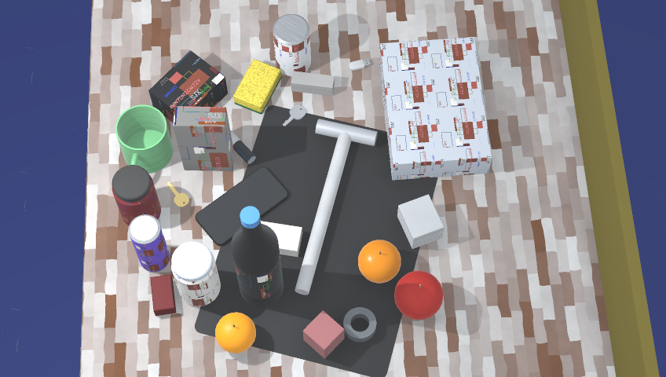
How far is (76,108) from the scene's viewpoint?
3.431 meters

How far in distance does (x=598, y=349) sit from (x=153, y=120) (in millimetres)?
878

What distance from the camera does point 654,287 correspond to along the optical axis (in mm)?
3199

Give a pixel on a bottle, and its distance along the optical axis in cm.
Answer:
(257,260), 203.4 cm

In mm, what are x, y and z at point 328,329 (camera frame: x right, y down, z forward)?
(-7, 234, 2141)

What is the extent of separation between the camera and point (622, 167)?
82.69 inches

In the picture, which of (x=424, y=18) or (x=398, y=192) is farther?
(x=424, y=18)

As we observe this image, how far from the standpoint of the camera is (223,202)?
228.7cm

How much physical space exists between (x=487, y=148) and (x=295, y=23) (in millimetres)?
410

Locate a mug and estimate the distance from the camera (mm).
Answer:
(144,137), 2349 mm

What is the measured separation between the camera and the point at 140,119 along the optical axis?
2.318m

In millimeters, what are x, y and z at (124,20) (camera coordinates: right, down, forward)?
(-399, -322, 2463)

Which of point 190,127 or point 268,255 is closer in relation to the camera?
point 268,255

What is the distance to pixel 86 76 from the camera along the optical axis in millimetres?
3474

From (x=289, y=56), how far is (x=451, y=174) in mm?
364

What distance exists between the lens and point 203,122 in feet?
7.125

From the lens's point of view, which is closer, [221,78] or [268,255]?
[268,255]

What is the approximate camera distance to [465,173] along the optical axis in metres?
2.310

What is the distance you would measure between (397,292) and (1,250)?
1449mm
